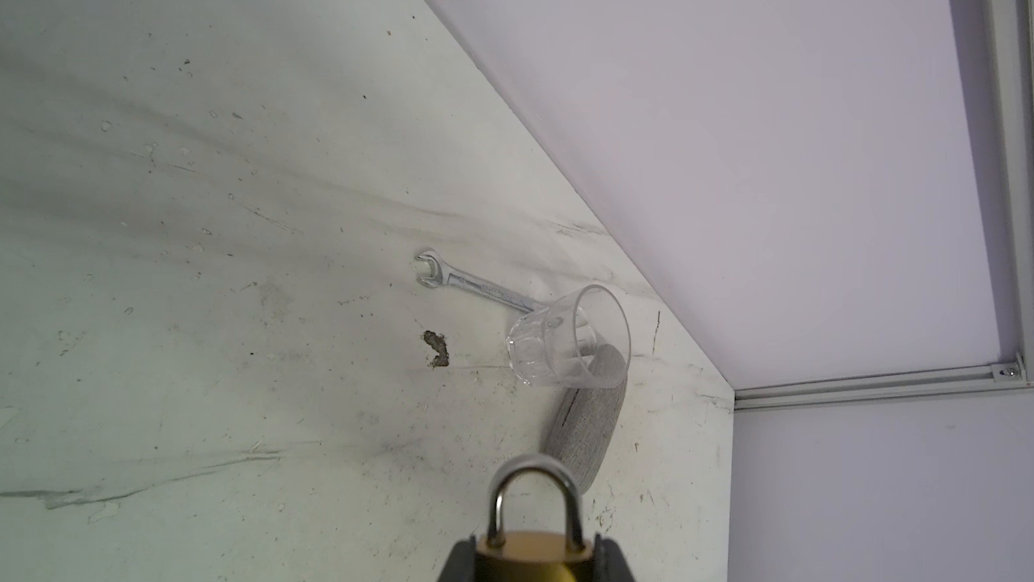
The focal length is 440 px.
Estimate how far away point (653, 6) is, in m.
0.397
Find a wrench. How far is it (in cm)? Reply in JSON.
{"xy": [441, 276], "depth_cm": 36.9}
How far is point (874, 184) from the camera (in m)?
0.465
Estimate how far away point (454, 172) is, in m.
0.409
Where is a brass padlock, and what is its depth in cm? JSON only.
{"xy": [533, 568], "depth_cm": 8.1}
